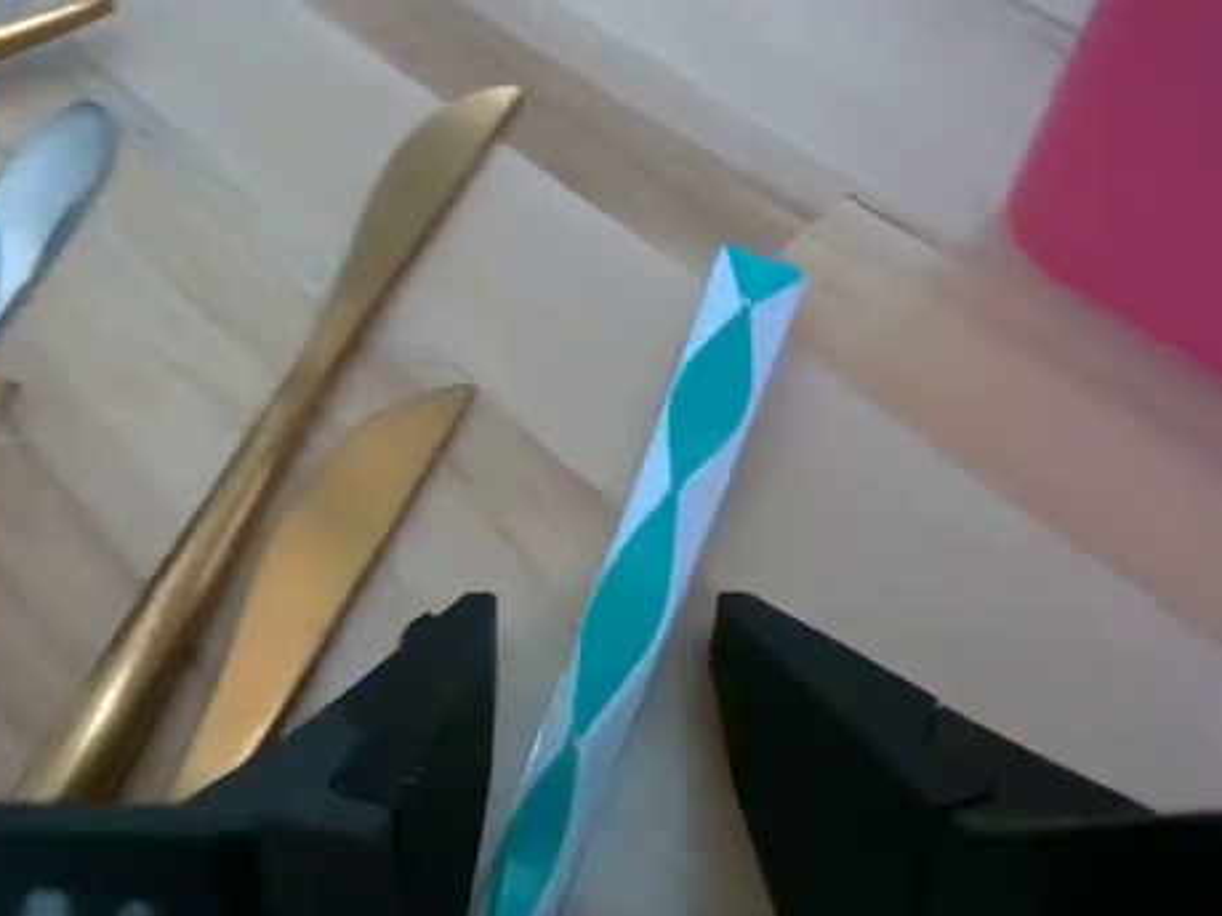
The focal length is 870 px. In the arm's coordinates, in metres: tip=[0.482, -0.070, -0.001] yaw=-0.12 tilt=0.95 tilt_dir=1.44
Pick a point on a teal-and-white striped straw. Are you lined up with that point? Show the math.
Teal-and-white striped straw: pixel (664, 533)
Spot straight below the gripper: (609, 637)
Gap right in the image ≈ 0.008 m
Gap up in the image ≈ 0.015 m
Image right, in the arm's axes = (cos(yaw), sin(yaw)) = (cos(-0.12), sin(-0.12)) = (0.993, -0.120)
Image up, in the arm's axes = (-sin(yaw), cos(yaw)) = (0.120, 0.993)
Move = gap right × image right + gap up × image up = 0.008 × (0.993, -0.120) + 0.015 × (0.120, 0.993) = (0.010, 0.014) m
Target = tip + move = (0.482, -0.070) + (0.010, 0.014) = (0.492, -0.056) m
Distance to move = √(0.010² + 0.014²) = 0.017 m
Lined up (within 0.02 m)? 0.017 < 0.02, so yes
